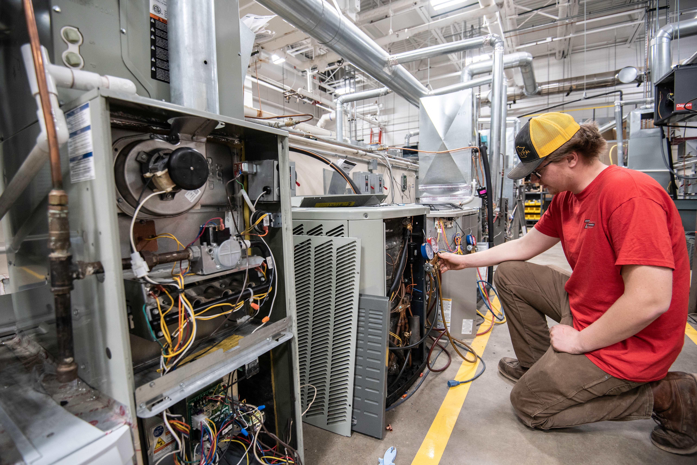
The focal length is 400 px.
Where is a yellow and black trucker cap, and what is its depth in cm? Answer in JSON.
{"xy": [541, 140], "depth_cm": 120.7}
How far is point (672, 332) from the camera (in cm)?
114.7
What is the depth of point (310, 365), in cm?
132.6
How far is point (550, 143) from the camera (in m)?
1.198
